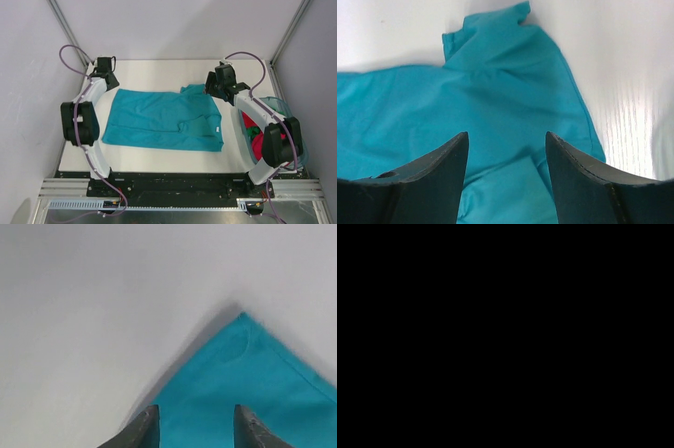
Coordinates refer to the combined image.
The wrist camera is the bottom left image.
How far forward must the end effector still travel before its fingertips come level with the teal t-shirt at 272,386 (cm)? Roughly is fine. 7
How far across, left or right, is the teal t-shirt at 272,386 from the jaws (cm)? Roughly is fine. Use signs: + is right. 6
